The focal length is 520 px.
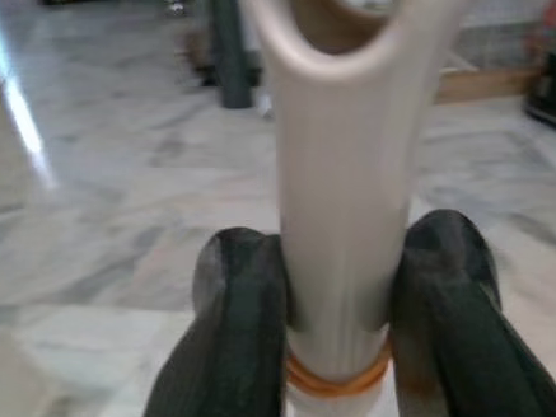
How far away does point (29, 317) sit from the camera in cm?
112.1

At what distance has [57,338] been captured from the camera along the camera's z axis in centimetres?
106.3

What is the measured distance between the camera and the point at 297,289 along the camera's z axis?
87 millimetres

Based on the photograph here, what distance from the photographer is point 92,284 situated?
1.196m

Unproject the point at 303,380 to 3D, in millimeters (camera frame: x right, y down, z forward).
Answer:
(5, 33, 97)

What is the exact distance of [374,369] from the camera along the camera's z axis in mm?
104

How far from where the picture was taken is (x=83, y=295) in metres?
1.165

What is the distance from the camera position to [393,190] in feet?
0.251

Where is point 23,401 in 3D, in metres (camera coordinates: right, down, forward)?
(-0.462, 0.351, 0.949)

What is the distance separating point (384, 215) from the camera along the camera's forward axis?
0.078m

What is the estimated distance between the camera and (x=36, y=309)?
1.139 metres
